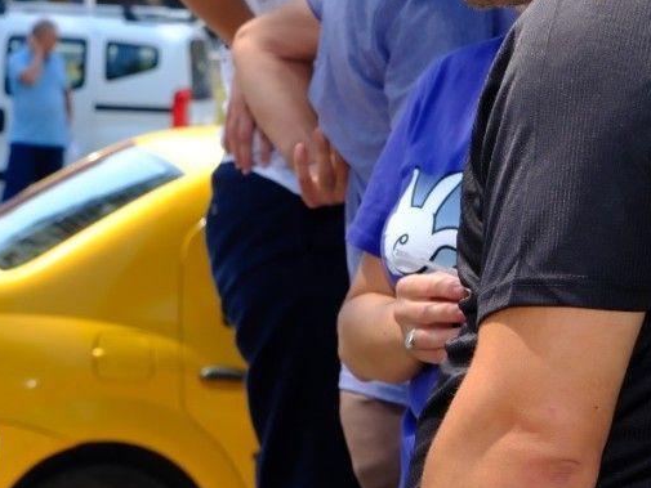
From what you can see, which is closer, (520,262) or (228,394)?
(520,262)

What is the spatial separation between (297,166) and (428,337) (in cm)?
110

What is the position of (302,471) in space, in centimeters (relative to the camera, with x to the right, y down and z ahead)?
(-5, 45, 413)

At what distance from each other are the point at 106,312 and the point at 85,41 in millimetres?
12829

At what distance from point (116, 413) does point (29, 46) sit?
9.75m

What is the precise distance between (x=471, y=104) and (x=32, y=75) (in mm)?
12880

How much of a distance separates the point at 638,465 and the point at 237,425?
429 cm

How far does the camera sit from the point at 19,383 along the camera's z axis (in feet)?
20.3

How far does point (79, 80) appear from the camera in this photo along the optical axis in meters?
18.8

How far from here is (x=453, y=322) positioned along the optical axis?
2747 millimetres

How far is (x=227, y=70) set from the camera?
176 inches

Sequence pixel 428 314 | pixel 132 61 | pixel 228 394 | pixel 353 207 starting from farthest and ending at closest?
pixel 132 61, pixel 228 394, pixel 353 207, pixel 428 314

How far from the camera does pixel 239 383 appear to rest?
6.22 m

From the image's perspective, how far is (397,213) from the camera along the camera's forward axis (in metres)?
2.99

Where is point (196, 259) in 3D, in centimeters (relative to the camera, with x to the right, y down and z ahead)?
(-39, 5, 624)

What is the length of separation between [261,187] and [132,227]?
7.52 feet

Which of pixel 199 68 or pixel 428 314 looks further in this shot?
pixel 199 68

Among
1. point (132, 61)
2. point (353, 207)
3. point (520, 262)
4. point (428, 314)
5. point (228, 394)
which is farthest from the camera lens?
point (132, 61)

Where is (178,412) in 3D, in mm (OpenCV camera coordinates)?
(-439, 503, 6216)

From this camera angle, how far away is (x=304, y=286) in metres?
4.07

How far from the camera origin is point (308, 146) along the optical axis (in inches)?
150

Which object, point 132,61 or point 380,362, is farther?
point 132,61

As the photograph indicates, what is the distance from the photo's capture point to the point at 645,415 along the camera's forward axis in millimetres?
1977
